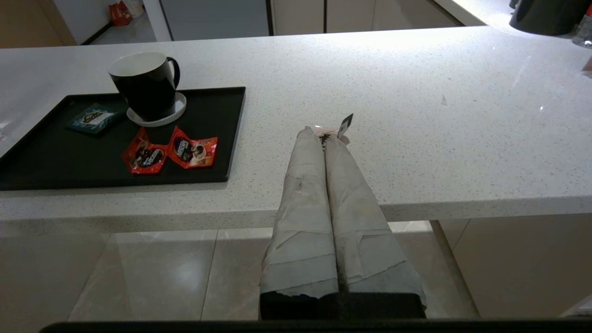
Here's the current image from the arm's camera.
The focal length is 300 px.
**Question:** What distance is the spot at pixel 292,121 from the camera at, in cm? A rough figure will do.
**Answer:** 51 cm.

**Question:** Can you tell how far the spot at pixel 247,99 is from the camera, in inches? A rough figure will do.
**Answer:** 22 in.

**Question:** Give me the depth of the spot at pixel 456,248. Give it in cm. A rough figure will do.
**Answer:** 119 cm.

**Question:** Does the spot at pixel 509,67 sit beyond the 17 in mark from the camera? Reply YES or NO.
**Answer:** YES.

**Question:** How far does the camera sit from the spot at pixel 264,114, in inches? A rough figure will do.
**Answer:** 21 in.

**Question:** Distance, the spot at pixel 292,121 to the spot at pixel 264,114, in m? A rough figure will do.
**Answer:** 0.06 m.

